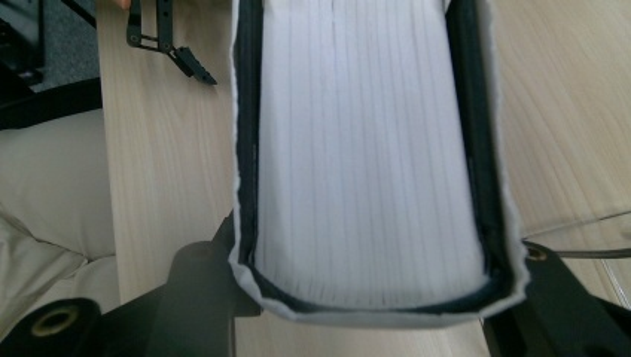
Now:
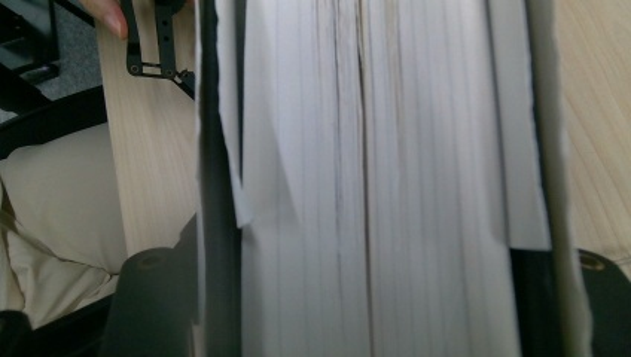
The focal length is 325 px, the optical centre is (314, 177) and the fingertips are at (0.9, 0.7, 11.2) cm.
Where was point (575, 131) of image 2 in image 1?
[531, 115]
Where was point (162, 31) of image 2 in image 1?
[163, 7]
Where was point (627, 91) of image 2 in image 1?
[574, 84]
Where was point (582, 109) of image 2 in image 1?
[538, 97]
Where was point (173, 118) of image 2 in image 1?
[166, 95]
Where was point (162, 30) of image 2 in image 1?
[163, 6]
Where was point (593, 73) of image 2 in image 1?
[546, 68]
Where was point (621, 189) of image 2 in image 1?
[573, 166]
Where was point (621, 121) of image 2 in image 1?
[571, 109]
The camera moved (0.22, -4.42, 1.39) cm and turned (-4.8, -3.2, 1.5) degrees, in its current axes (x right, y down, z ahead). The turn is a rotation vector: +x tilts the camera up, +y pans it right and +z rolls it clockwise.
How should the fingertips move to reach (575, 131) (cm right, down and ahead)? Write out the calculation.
Same point in image 1: (531, 115)
Lens distortion: small
Corrected for the turn = (531, 115) rotated by (4.8, 3.2, -1.5) degrees = (561, 77)
Parallax in y = 77 − 131 = -54 px
Pixels from centre = 77 − 177 = -100 px
Depth = (focal length × move down − pixels from centre × move ahead) ÷ parallax = (325 × (-4.42) − (-100) × 1.39) ÷ (-54) = (-1436.5 − (-139)) ÷ (-54) = -1297.5 ÷ (-54) = 24.0 cm
Right of the camera ≈ 19.5 cm
Down from the camera ≈ -3.5 cm
Offset = (right, down, depth) − fingertips = (19.5, -3.5, 24.0) − (0.9, 0.7, 11.2) = (18.6, -4.2, 12.8) cm
Would closing now pinch that exact spot? no
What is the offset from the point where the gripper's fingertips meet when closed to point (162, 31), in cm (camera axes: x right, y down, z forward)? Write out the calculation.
Same point in image 1: (163, 7)
Lens distortion: small
Corrected for the turn = (163, 7) rotated by (4.8, 3.2, -1.5) degrees = (173, -21)
Parallax in y = -21 − 31 = -52 px
Pixels from centre = -21 − 177 = -198 px
Depth = (focal length × move down − pixels from centre × move ahead) ÷ parallax = (325 × (-4.42) − (-198) × 1.39) ÷ (-52) = (-1436.5 − (-275.22)) ÷ (-52) = -1161.28 ÷ (-52) = 22.3 cm
Right of the camera = (x − centre x) × depth ÷ focal length = (162 − 314) × 22.3 ÷ 325 = -10.4 cm
Down from the camera = (y − centre y) × depth ÷ focal length = (31 − 177) × 22.3 ÷ 325 = -10.0 cm
Offset = (right, down, depth) − fingertips = (-10.4, -10.0, 22.3) − (0.9, 0.7, 11.2) = (-11.3, -10.7, 11.1) cm
Would closing now pinch that exact spot? no
